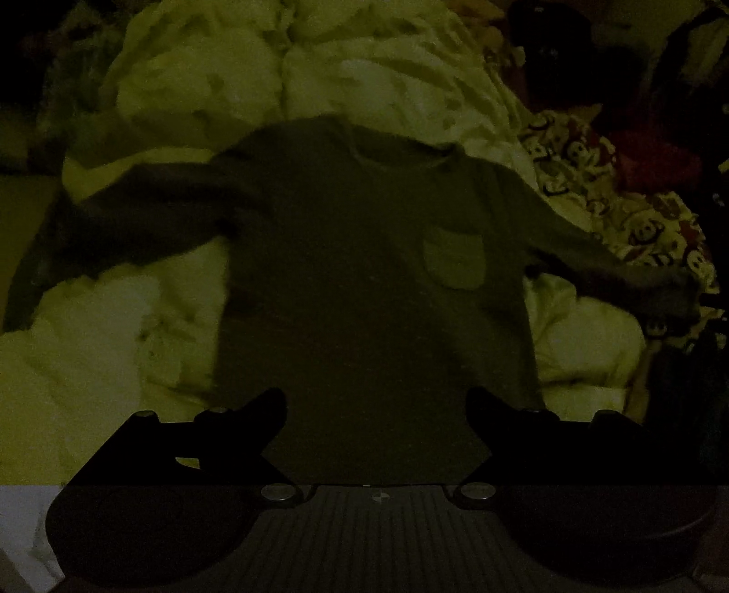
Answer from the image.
Hey, which is nearer the camera, point column 419, row 400 or point column 545, row 396? -> point column 419, row 400
Hey, which is nearer the camera, point column 515, row 224 or point column 240, row 353? -> point column 240, row 353
Along the viewing direction, how far away is point column 578, row 339? Round it. -> 0.32 meters
From this vantage point, how far off is point column 602, row 344? Round it. -> 0.33 meters
Point column 219, row 138 is how far from the camera? Round it. -> 0.32 meters
